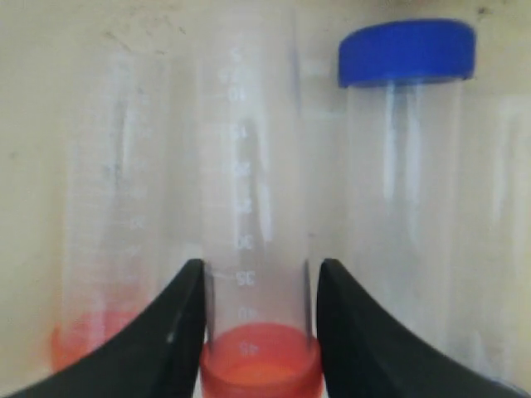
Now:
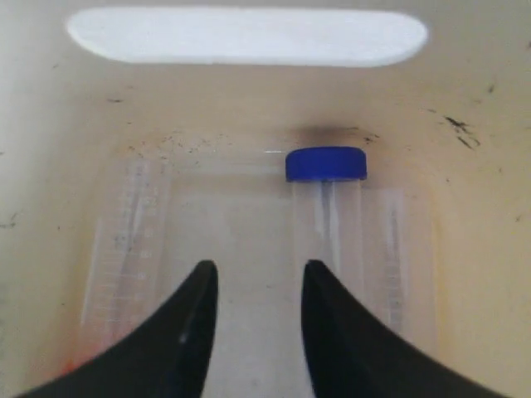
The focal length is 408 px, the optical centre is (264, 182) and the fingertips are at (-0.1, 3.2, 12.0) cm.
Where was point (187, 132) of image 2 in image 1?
[193, 8]
